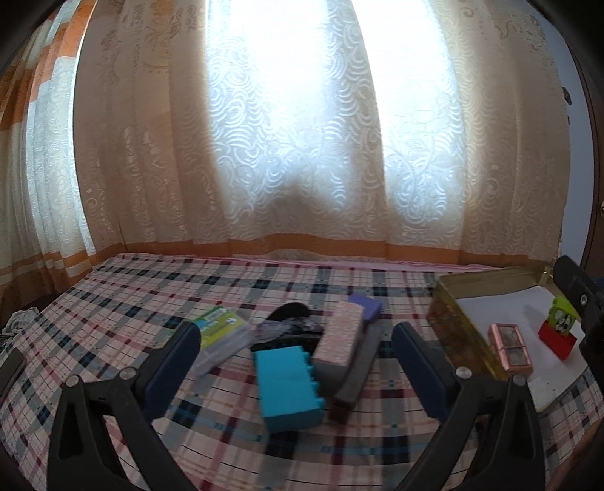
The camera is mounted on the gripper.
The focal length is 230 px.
Question: How far does the spot at pixel column 107, row 353 lie from the point of view of this shot (cm)? Round it. Use a full sentence.
Answer: The spot at pixel column 107, row 353 has a depth from the camera of 19 cm.

Question: Could you estimate how far the spot at pixel column 355, row 312 is from the camera (cm)? Round it. Use a full sentence.
Answer: Looking through the camera, the spot at pixel column 355, row 312 is about 20 cm away.

Question: Can you tell me which is farther away, the spot at pixel column 298, row 85 or the spot at pixel column 411, row 376? Use a full sentence.
Answer: Of the spot at pixel column 298, row 85 and the spot at pixel column 411, row 376, the one farther from the camera is the spot at pixel column 298, row 85.

Question: Give an estimate of the distance between the spot at pixel column 355, row 312 and the spot at pixel column 222, row 431. Report lengths in cm. Round it. Use a full sentence.
Answer: A straight line from the spot at pixel column 355, row 312 to the spot at pixel column 222, row 431 would be 16 cm long.

